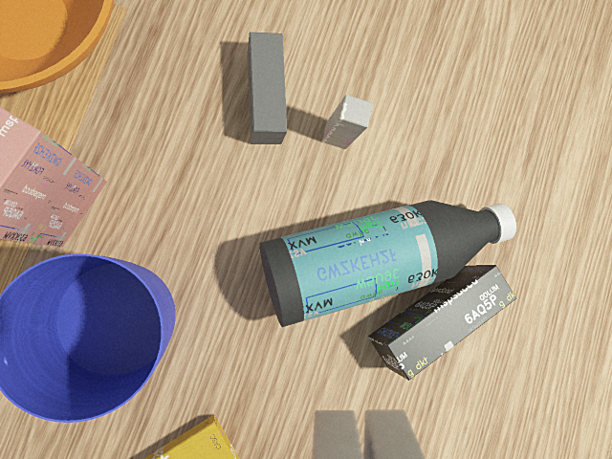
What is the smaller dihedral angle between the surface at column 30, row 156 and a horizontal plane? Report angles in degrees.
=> 89
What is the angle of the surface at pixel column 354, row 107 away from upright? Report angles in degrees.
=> 90
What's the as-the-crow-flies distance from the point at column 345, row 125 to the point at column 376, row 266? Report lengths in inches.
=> 4.0
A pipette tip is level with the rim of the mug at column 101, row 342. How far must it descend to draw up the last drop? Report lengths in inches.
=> 3.5
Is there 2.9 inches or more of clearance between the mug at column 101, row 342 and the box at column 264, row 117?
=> yes
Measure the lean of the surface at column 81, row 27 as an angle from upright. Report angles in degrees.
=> 46
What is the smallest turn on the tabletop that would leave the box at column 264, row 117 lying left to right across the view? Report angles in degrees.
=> 87
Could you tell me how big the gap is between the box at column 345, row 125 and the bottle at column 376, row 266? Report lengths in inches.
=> 2.3
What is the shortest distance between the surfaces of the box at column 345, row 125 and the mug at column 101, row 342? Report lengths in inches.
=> 6.5
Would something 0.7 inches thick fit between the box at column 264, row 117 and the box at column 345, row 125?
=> yes
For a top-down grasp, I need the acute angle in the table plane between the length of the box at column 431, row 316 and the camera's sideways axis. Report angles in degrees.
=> 33
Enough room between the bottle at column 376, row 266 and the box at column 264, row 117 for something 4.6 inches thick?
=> no
